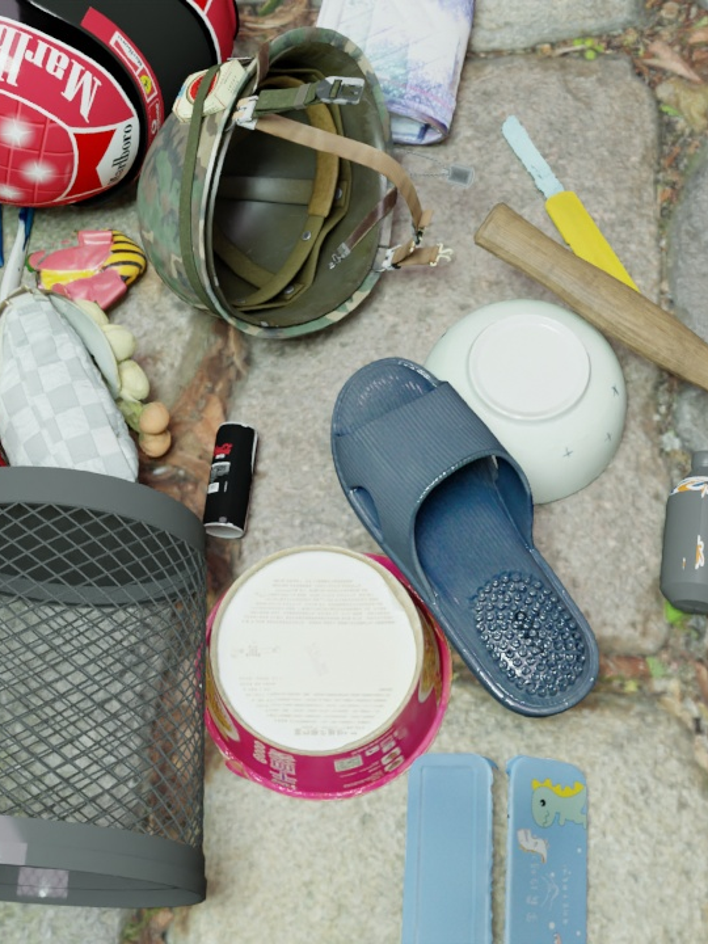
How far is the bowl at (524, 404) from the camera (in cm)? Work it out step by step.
Edges: (473, 311), (604, 472)
Physical span ~ 14.7 cm
Span in the image = sqrt((604 - 473)**2 + (472 - 311)**2) = 208 px
Focal length ~ 1200 px
Distance from the camera = focal length * physical span / span in the image = 1200 * 14.7 / 208 = 84.8 cm
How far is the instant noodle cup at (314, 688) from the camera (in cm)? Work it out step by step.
Edges: (328, 546), (328, 800)
Physical span ~ 16.8 cm
Span in the image = 800 - 546 = 254 px
Distance from the camera = focal length * physical span / span in the image = 1200 * 16.8 / 254 = 79.4 cm
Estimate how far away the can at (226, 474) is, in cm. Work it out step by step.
Edges: (239, 423), (222, 538)
Physical span ~ 8.5 cm
Span in the image = sqrt((239 - 222)**2 + (538 - 423)**2) = 116 px
Distance from the camera = focal length * physical span / span in the image = 1200 * 8.5 / 116 = 87.9 cm
